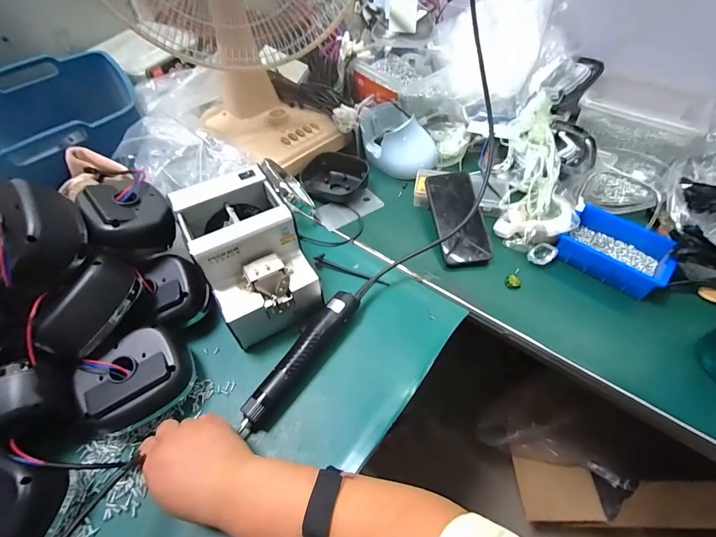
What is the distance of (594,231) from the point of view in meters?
0.583

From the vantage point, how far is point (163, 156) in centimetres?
52.2

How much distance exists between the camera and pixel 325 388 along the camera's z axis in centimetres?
45.0

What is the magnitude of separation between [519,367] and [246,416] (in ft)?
2.387

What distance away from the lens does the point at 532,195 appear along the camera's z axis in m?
0.589

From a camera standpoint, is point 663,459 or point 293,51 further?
point 663,459

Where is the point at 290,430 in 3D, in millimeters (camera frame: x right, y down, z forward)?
(-81, 193, 420)

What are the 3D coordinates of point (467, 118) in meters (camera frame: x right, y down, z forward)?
(0.224, -0.307, 0.726)

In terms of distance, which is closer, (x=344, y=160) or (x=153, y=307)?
(x=153, y=307)

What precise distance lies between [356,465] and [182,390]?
0.220m

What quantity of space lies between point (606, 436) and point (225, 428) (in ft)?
2.764

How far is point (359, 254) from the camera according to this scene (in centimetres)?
57.5

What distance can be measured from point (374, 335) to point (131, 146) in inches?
18.57

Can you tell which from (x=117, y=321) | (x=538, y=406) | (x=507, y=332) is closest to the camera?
(x=117, y=321)

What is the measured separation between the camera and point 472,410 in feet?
3.092

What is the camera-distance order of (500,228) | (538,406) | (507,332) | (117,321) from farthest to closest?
(538,406), (500,228), (507,332), (117,321)

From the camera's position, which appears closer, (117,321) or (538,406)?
(117,321)

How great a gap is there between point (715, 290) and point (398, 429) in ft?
2.407

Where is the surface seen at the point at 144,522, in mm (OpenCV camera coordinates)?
(-223, 265, 369)

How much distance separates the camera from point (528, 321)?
0.594 meters

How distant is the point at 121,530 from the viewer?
1.200 feet

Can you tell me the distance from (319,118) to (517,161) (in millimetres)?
391

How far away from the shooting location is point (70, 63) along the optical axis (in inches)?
27.15
